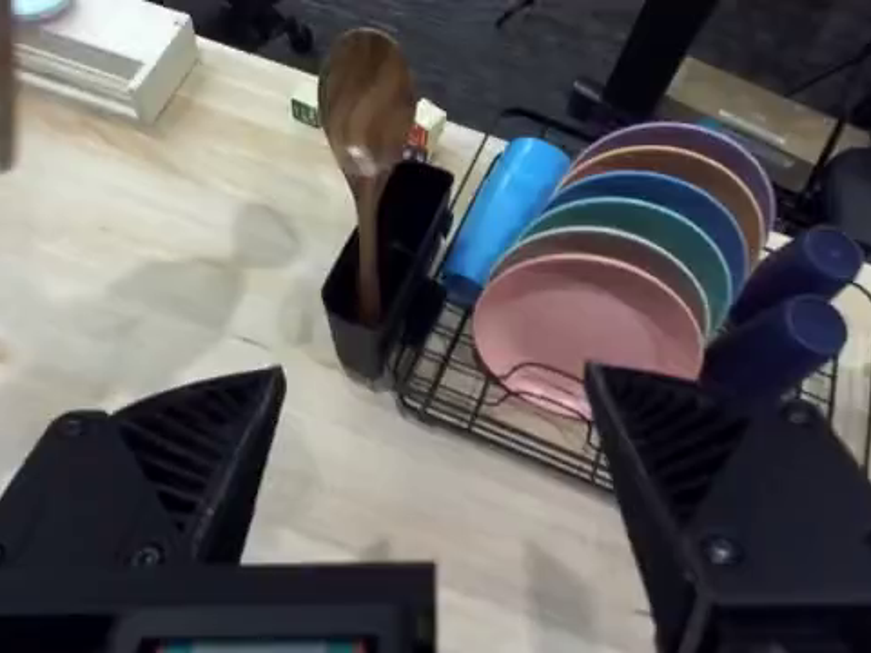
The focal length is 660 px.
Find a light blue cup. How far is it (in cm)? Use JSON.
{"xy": [532, 165], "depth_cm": 58.4}
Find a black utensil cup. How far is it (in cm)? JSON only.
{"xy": [414, 218], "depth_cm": 57.3}
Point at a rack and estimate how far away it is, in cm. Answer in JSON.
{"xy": [450, 396], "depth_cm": 57.8}
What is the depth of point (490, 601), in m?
0.506
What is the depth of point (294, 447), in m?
0.540
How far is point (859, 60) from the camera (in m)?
1.956
